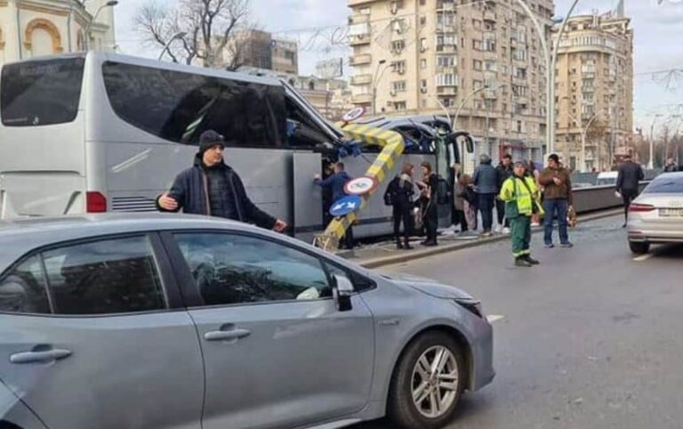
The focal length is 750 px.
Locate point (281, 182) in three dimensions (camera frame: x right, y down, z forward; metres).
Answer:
(-1.03, -0.54, 12.94)

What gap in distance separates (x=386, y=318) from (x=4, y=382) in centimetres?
212

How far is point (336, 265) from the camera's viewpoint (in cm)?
439

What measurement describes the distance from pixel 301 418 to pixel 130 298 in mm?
1165

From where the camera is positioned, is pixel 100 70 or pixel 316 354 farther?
pixel 100 70

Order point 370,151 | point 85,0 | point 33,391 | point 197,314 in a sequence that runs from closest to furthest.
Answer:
point 33,391 < point 197,314 < point 370,151 < point 85,0

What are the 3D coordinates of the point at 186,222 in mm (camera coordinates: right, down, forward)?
(-823, 40, 3988)

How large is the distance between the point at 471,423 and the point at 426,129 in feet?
42.5

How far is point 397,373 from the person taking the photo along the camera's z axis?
451 cm

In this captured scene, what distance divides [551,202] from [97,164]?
8273mm

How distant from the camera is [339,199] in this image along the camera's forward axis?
1285 cm

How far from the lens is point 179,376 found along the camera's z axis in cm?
357

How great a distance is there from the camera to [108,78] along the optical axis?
10.3m

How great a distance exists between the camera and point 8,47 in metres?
36.8

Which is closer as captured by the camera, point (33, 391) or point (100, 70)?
point (33, 391)

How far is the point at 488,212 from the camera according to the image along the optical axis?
1653 cm

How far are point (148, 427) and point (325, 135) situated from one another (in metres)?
10.7

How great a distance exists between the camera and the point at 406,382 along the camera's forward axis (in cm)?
454

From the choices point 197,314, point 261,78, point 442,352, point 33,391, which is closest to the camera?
point 33,391

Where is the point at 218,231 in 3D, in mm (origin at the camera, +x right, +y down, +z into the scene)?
(-662, 93, 4043)

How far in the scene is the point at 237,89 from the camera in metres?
12.3

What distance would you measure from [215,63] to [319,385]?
4665cm

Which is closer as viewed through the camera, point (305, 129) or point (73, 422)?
point (73, 422)
